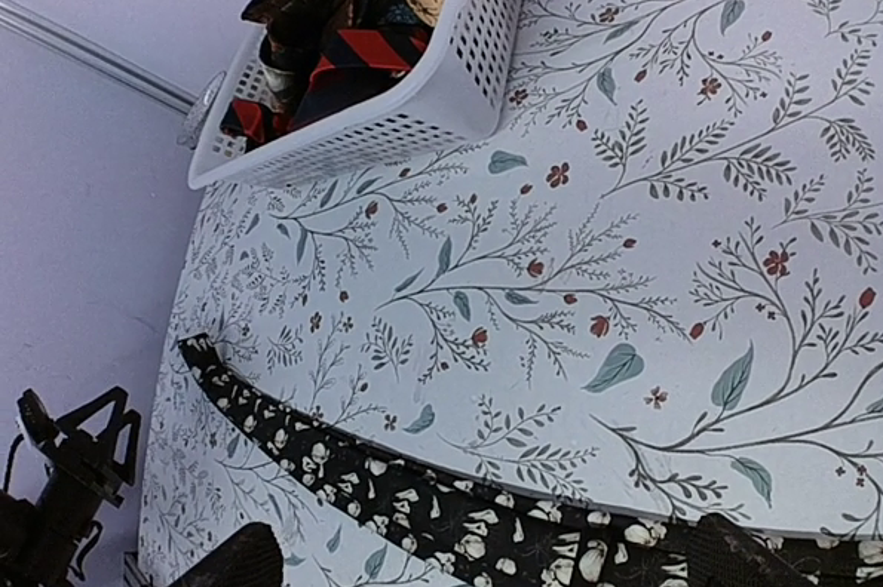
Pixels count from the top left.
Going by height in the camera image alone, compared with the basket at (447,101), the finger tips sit lower.
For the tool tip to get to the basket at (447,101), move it 18 mm to the left, 67 mm up and 244 mm forward.
